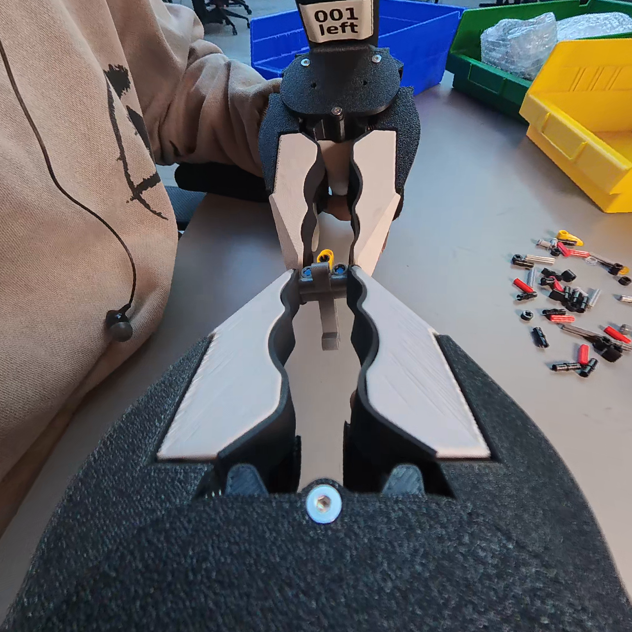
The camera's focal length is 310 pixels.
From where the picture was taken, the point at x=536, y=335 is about 22.1 cm away.
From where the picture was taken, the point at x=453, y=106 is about 48.5 cm away.
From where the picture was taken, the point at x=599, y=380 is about 20.3 cm away.
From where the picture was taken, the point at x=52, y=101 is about 17.7 cm away.
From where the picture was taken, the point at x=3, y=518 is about 17.9 cm away.
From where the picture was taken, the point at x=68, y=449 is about 19.2 cm away.
